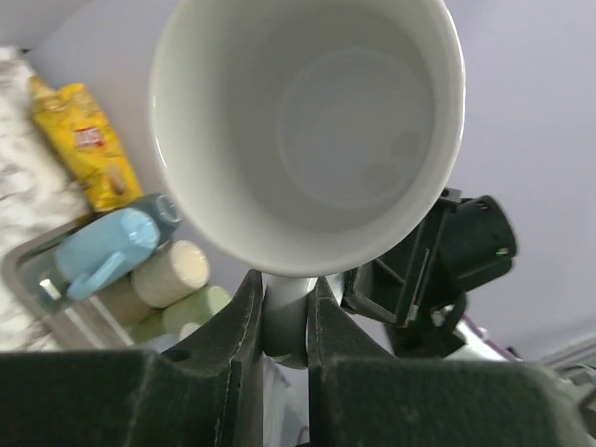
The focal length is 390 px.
the point at <542, 9> camera range (meters) = 0.59
camera range to the point at <281, 232> (meters) = 0.15
lens-to-point at <490, 99> distance (meters) = 0.64
sensor-to-point at <359, 99> distance (meters) = 0.15
distance from camera to the point at <474, 351> (meters) = 0.36
